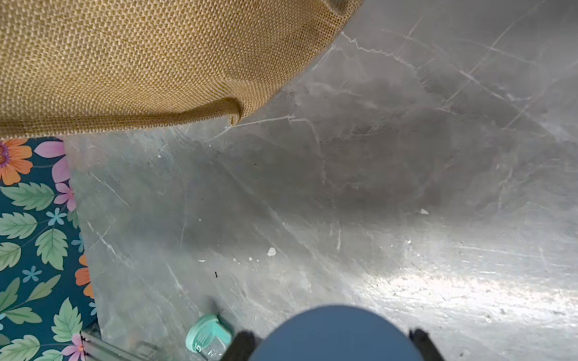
3D distance between pixel <295, 3> and pixel <73, 315> (cm): 77
pixel <248, 276> vs pixel <271, 126> farther: pixel <248, 276>
camera distance difference pixel <73, 315> vs pixel <295, 3> (cm): 51
distance camera to pixel <404, 121> (cm): 25
